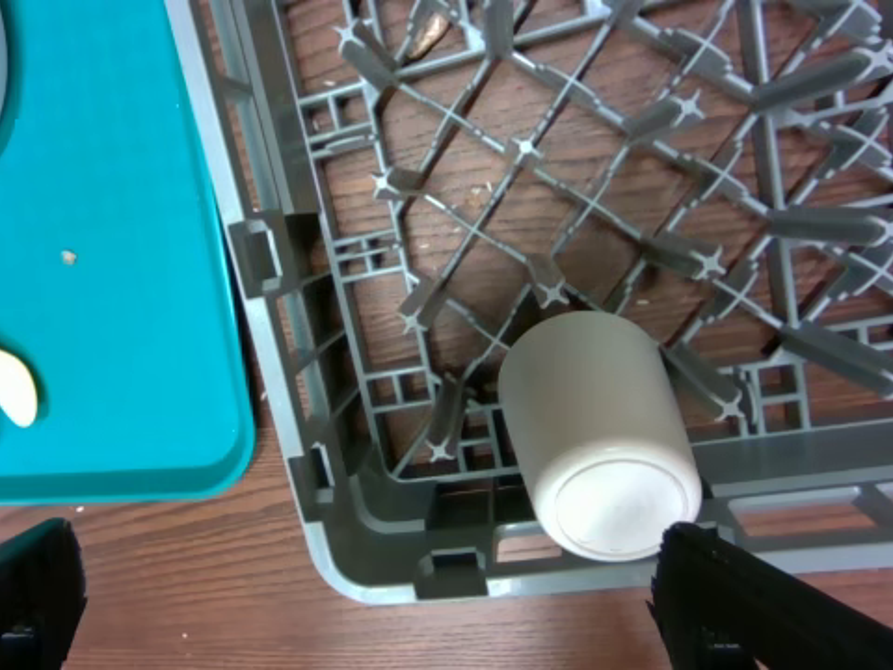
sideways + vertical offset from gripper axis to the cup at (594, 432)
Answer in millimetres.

77 mm right, 45 mm down

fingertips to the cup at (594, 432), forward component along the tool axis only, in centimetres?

10.1 cm

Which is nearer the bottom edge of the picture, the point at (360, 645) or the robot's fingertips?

the point at (360, 645)

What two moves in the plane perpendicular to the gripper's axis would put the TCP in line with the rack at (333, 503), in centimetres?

1.5 cm left, 10.4 cm down

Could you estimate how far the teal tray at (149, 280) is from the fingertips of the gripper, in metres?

0.290 m

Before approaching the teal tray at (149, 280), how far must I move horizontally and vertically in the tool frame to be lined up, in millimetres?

127 mm left, 46 mm down

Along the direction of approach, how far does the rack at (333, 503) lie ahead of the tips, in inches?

5.3 in

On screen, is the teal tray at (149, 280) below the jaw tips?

no

